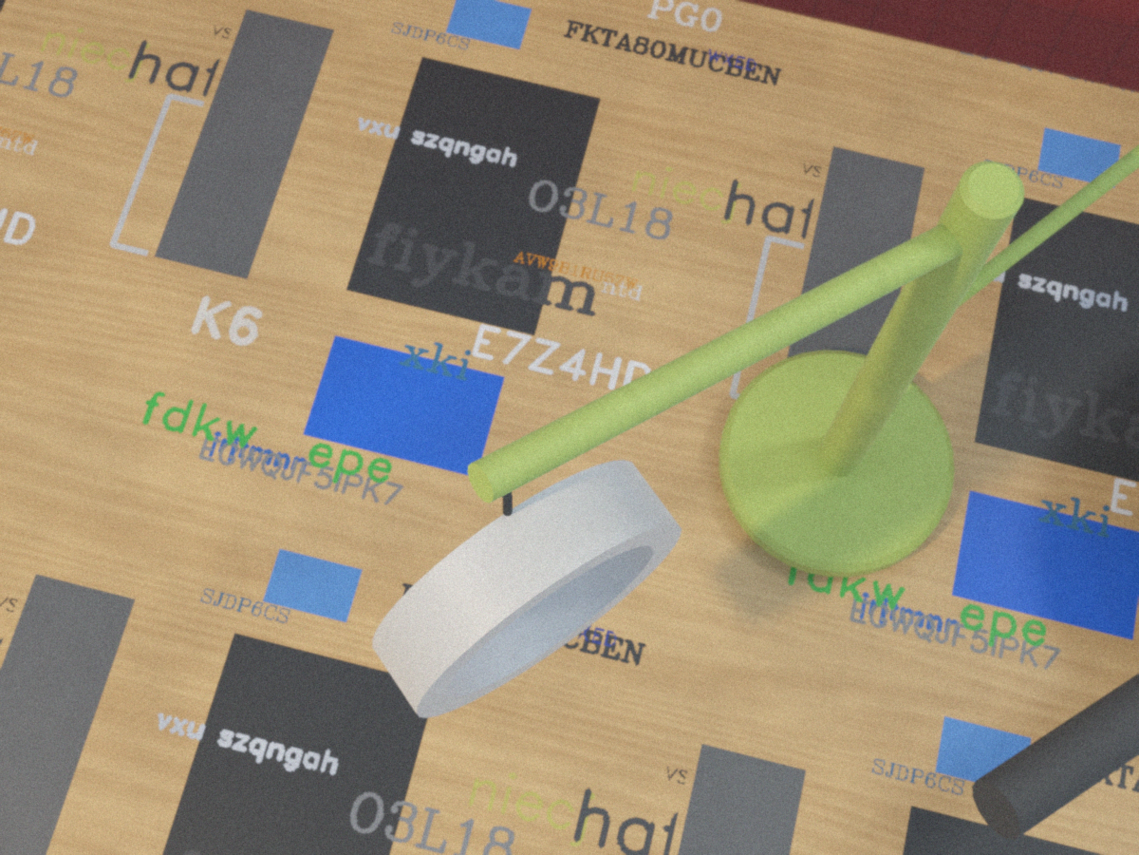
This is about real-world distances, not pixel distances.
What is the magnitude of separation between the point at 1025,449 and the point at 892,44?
0.21m

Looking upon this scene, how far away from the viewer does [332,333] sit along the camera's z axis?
2.392 ft

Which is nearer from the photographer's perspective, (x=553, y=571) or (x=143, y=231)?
(x=553, y=571)

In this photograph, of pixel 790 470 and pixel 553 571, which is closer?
pixel 553 571

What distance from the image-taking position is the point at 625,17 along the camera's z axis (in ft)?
2.59

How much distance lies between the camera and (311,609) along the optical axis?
687 mm

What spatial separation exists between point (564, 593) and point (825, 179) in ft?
1.02

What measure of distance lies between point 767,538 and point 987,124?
0.24 metres

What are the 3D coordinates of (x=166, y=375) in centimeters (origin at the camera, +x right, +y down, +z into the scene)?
(-17.7, -2.3, 72.0)

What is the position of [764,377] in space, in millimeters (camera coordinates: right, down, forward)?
(85, -22, 713)

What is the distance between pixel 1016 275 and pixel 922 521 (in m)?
0.13

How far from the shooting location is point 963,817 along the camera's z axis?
66.6 cm

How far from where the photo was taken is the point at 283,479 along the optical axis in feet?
2.31

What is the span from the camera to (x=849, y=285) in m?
0.47

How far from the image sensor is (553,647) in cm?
53.2

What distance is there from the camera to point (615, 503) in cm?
46.7

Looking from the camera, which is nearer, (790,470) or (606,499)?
(606,499)

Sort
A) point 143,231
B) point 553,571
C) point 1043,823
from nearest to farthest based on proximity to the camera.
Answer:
point 553,571 < point 1043,823 < point 143,231

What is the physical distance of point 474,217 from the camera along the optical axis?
2.463 feet

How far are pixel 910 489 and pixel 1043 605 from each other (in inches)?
2.95

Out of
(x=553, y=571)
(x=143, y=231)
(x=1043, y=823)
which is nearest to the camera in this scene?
(x=553, y=571)

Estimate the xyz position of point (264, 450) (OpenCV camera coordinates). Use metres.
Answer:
(-0.132, 0.010, 0.710)
